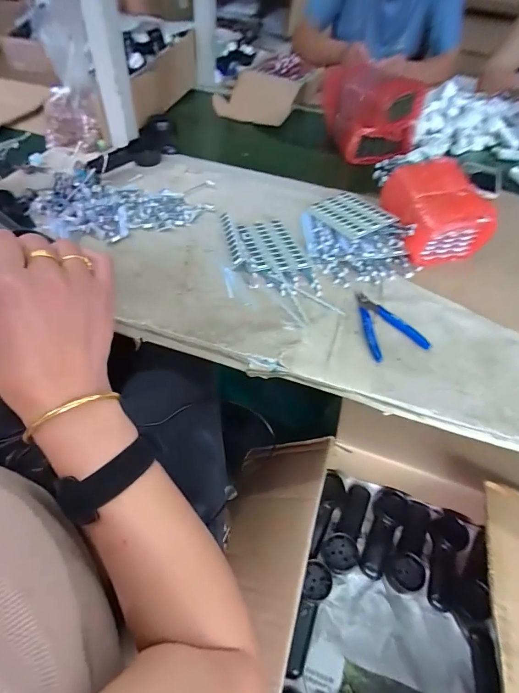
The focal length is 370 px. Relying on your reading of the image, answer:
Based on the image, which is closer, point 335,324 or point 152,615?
point 152,615

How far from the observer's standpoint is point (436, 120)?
2.989ft

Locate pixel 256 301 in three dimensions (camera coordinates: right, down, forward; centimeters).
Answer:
(-0.4, -6.4, 51.9)

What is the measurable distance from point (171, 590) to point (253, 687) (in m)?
0.07

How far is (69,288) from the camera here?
25.6cm

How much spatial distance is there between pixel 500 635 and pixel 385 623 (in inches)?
7.56

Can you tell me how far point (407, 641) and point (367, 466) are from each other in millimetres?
260

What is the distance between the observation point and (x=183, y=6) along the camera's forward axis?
6.617ft

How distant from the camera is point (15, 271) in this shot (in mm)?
233

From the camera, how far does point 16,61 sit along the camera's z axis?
101.3 cm

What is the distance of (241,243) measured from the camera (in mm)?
591

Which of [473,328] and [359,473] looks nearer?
[473,328]

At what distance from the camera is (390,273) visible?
22.45 inches

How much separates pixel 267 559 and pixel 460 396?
1.148 feet

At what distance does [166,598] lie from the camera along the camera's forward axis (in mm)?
234

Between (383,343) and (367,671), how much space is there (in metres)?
0.48

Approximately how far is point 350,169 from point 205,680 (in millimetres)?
891

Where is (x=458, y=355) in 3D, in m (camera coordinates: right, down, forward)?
(0.261, 0.012, 0.483)

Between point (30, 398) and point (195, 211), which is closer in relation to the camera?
point (30, 398)

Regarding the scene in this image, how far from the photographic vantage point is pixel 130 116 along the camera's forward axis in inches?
31.94

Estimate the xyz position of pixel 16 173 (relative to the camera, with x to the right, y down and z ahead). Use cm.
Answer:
(-45.4, -32.4, 68.9)

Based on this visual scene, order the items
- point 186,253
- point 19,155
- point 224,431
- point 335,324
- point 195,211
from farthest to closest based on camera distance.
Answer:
point 224,431 → point 19,155 → point 195,211 → point 186,253 → point 335,324

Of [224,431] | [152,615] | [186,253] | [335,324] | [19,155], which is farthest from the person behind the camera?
[224,431]
